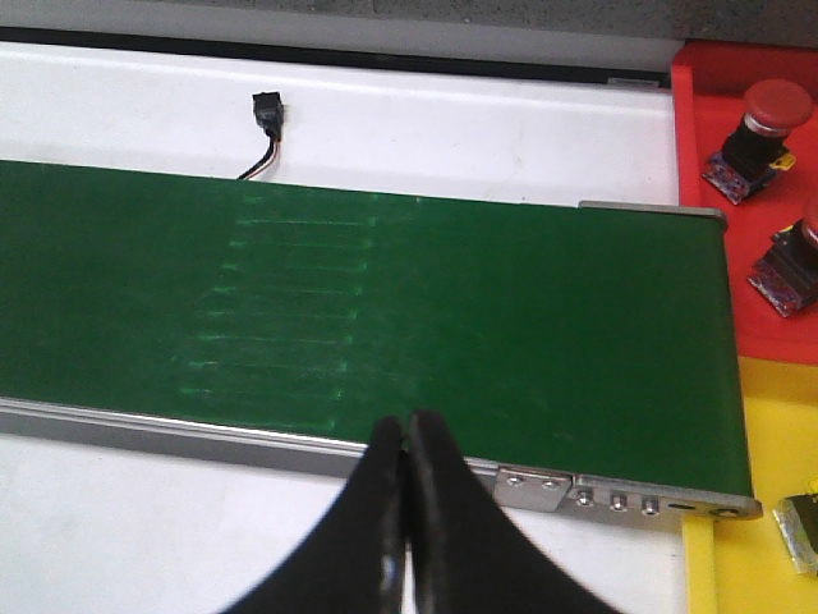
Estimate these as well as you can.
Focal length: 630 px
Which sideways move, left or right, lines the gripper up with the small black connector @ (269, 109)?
left
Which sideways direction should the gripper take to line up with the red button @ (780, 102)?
right
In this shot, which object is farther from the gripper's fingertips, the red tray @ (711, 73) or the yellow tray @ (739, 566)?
the red tray
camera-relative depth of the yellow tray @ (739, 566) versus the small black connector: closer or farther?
closer
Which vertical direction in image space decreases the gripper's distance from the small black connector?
up
